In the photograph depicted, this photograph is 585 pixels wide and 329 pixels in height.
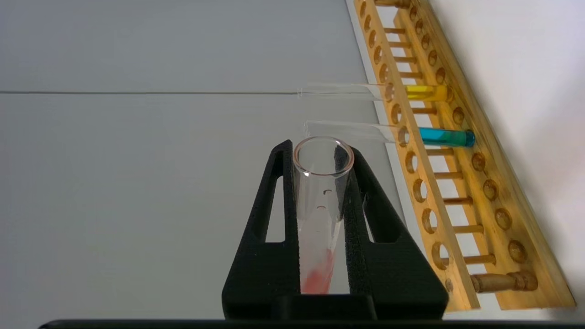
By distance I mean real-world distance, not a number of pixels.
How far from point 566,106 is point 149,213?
493 mm

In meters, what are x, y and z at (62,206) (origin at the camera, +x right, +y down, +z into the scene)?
(-0.340, 0.066, 0.438)

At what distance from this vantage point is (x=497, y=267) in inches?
10.71

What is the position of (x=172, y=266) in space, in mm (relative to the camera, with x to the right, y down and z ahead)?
(-166, 148, 416)

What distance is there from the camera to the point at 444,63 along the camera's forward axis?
341 millimetres

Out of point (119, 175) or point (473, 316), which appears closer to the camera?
point (473, 316)

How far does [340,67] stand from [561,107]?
426 millimetres

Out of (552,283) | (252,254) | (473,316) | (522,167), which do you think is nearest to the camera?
(252,254)

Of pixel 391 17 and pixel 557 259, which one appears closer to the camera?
pixel 557 259

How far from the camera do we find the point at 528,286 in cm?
23.6

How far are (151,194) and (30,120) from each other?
0.835 feet

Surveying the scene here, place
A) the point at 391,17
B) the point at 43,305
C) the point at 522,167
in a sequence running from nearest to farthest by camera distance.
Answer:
the point at 522,167 < the point at 43,305 < the point at 391,17

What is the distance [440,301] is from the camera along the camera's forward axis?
2.55 inches

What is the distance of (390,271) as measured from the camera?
0.07 metres

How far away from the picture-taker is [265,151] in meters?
0.51

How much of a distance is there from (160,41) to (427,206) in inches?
22.88

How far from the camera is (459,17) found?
33.2cm

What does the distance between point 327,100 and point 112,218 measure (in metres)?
0.41

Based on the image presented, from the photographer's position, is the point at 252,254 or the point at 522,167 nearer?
the point at 252,254

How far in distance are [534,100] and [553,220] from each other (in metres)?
0.10

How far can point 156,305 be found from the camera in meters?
0.39

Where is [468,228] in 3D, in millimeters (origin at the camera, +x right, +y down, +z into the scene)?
(177, 65, 290)

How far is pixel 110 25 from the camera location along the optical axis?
23.48 inches
